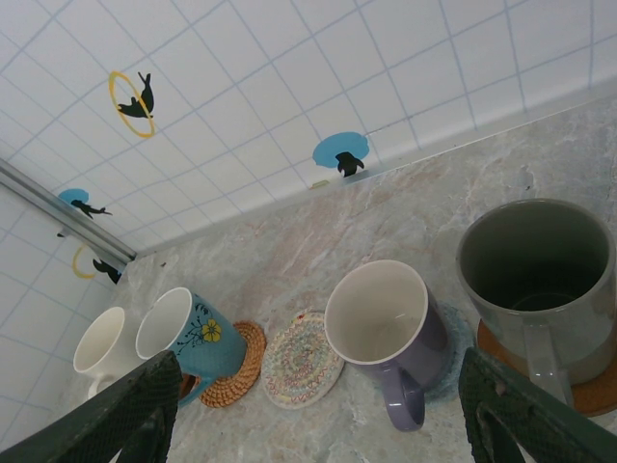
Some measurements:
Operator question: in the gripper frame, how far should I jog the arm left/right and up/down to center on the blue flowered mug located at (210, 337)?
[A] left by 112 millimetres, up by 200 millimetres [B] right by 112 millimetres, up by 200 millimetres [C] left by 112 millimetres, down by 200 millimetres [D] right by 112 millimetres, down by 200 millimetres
C
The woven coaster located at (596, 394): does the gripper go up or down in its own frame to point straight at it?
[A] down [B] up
A
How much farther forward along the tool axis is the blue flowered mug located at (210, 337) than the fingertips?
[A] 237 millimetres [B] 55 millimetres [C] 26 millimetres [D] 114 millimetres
A
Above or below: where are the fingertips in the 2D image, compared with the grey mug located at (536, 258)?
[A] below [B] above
A
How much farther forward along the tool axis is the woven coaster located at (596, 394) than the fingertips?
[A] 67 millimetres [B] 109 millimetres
B
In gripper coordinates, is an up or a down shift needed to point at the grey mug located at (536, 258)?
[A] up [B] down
B
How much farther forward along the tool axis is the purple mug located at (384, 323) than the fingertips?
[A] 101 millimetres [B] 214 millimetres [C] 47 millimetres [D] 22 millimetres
B
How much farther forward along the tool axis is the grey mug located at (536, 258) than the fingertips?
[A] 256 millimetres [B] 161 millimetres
B
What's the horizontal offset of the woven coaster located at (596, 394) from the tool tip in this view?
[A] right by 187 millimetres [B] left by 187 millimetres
A
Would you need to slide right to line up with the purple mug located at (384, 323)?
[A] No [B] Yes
B
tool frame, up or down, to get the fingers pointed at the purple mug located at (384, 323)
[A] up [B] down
B
